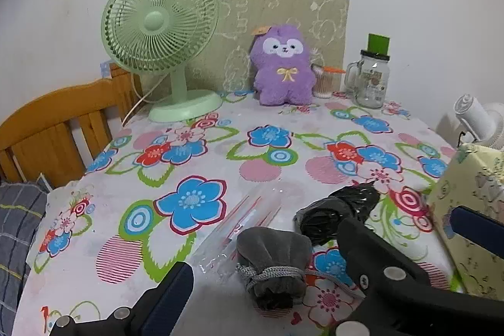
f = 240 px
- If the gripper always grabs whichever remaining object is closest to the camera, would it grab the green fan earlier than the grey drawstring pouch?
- No
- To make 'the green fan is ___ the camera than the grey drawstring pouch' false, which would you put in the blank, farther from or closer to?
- Closer to
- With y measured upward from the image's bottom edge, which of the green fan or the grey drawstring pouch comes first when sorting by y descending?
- The green fan
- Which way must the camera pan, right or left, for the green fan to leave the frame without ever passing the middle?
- Right
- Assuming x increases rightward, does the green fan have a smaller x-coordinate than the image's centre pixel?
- Yes
